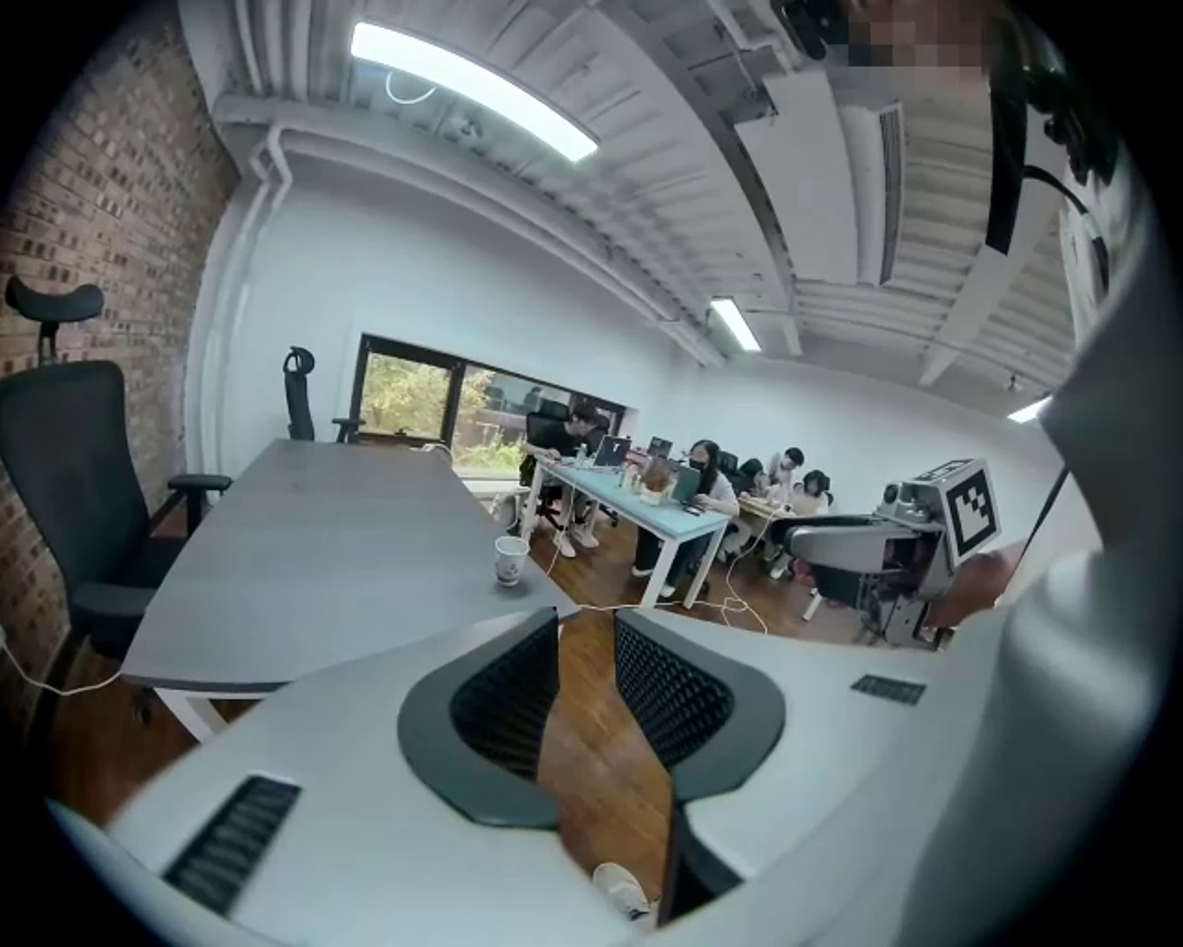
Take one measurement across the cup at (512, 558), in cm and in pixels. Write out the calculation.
Actual size ≈ 10.4 cm
Endpoints: (512, 537), (512, 585)
Apparent size = 585 − 537 = 48 px
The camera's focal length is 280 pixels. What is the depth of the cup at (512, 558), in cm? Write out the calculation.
Distance from the camera = focal length × actual size / apparent size = 280 × 10.4 / 48 = 60.7 cm
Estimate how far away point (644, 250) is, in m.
2.467
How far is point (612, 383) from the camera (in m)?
3.606
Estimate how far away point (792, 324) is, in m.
2.464
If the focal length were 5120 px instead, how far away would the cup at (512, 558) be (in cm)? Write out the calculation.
Distance from the camera = focal length × actual size / apparent size = 5120 × 10.4 / 48 = 1109.3 cm
